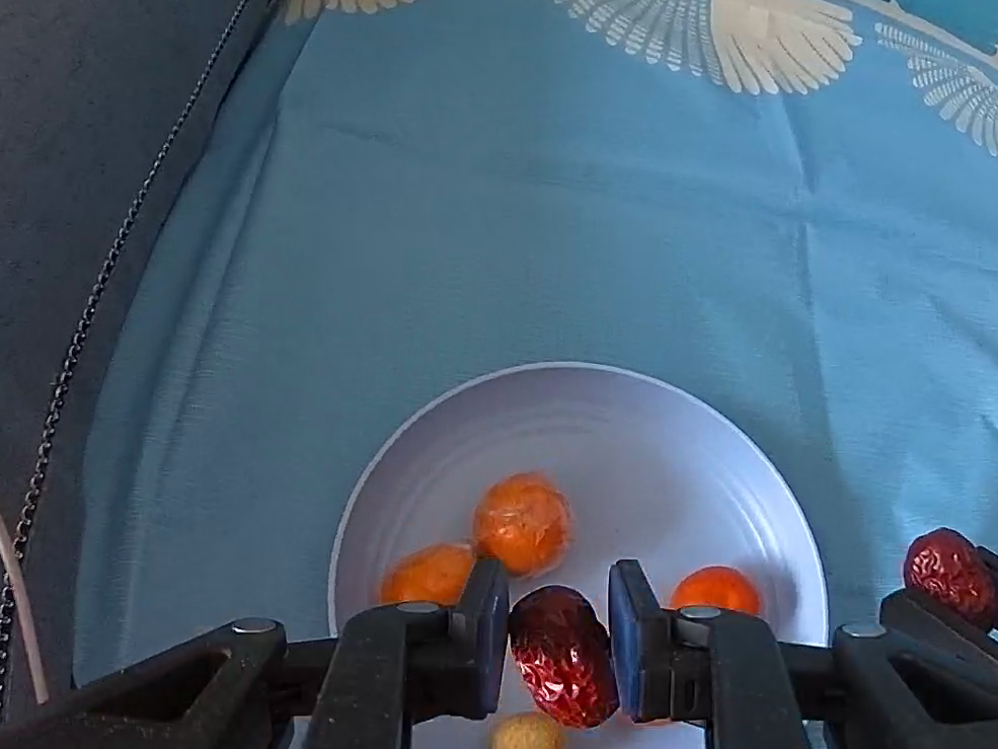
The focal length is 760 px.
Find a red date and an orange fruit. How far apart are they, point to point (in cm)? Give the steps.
Red date: at (558, 638), depth ≈ 13.1 cm
Orange fruit: at (524, 519), depth ≈ 26.4 cm
Gap across the image ≈ 1.3 cm
Depth gap = 26.4 - 13.1 = 13.3 cm
Distance = √(gap across the image² + depth gap²) = √(1.3² + 13.3²) = 13.4 cm
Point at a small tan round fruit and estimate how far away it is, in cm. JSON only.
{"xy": [530, 743], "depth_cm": 23.6}
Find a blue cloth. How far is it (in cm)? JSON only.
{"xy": [440, 190], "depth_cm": 35.9}
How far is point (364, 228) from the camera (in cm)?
33.5
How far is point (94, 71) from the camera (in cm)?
23.4
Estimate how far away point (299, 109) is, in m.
0.357
